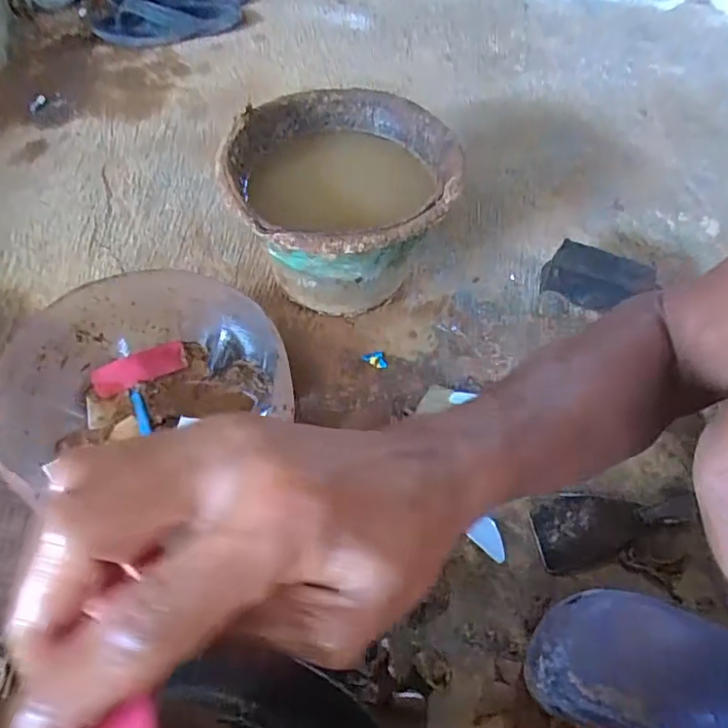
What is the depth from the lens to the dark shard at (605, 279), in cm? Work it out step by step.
Opposite edges: (553, 255), (655, 288)
Actual size across the line of sight ≈ 13.0 cm
Size in the image = √((655 - 553)² + (288 - 255)²) = 107 px
Focal length ≈ 570 px
Distance = focal length × actual size / size in the image = 570 × 13.0 / 107 = 69.3 cm
